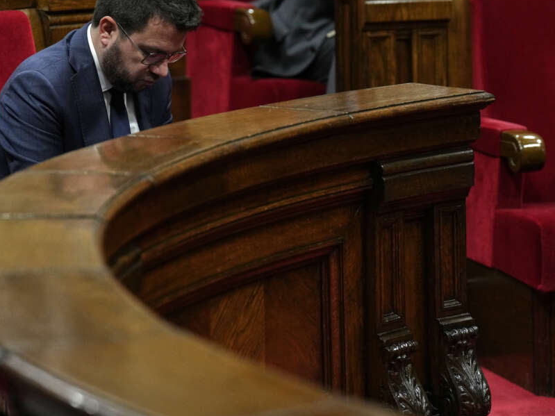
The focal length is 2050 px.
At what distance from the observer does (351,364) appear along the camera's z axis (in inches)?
145

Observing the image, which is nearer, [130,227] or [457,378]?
[130,227]

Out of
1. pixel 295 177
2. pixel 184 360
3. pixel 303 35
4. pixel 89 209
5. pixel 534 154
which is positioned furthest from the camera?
pixel 303 35

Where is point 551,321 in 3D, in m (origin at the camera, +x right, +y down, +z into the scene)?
(0.72, 0.30, 5.37)

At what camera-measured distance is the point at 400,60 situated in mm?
6027

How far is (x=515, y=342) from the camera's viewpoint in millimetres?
5580

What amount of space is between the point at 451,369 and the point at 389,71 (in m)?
2.19

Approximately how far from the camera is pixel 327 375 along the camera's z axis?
3587mm

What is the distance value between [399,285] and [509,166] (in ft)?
5.55

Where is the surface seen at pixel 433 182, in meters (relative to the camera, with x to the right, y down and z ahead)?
(0.29, -0.05, 3.79)

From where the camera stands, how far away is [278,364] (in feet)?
11.0

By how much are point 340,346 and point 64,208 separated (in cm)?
153

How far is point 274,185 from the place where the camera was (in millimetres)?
3160

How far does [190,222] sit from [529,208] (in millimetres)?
2888

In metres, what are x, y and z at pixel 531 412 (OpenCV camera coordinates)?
(0.64, 0.52, 5.17)

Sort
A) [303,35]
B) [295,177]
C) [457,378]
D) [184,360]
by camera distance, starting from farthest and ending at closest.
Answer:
[303,35]
[457,378]
[295,177]
[184,360]

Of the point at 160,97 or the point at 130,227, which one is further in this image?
the point at 160,97

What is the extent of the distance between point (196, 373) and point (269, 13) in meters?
7.02

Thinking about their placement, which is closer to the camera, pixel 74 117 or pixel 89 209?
pixel 89 209

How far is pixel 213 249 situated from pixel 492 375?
2855 mm

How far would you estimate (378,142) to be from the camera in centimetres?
355

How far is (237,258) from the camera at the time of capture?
3.08 meters

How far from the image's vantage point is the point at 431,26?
594cm
